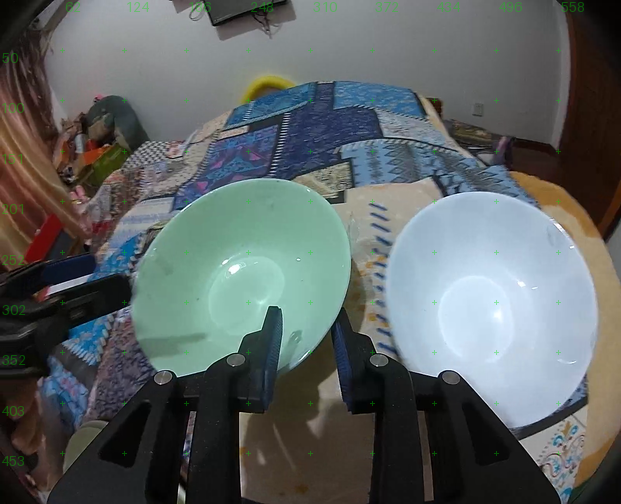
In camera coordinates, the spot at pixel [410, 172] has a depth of 26.3 cm.
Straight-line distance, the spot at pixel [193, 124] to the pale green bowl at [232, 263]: 149.5 cm.
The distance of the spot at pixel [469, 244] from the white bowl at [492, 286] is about 3.6 cm.
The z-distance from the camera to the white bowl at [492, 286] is 12.7 cm.
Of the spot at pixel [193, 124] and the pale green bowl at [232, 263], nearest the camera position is the pale green bowl at [232, 263].
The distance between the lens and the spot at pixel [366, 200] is 18.4 cm.
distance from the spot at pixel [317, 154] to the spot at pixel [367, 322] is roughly 29.0 cm
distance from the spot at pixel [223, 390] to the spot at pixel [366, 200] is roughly 16.7 cm
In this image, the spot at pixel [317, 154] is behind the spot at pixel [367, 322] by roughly 20.7 cm.
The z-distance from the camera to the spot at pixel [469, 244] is 13.2 cm.
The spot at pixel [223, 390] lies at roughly 6.2 cm from the camera.
